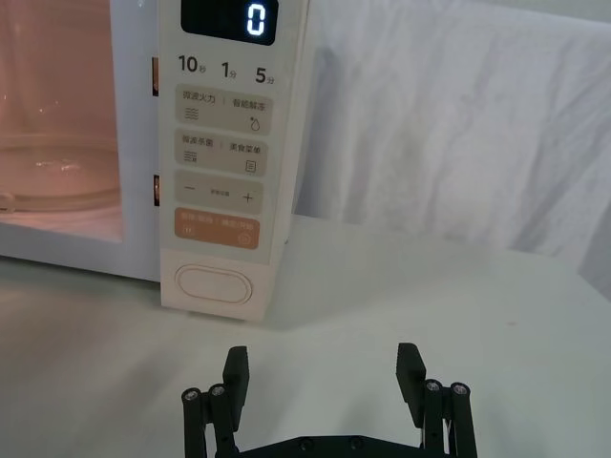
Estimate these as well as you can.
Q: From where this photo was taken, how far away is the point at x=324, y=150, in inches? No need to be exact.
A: Roughly 23 inches.
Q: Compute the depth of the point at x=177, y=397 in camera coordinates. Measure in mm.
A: Roughly 232 millimetres.
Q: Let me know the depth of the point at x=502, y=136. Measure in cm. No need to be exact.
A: Maybe 54 centimetres.
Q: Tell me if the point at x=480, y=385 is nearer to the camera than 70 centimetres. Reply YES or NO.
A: YES
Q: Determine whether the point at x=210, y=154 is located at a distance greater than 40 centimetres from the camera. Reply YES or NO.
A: NO
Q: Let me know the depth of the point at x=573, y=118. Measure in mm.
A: 519 millimetres.
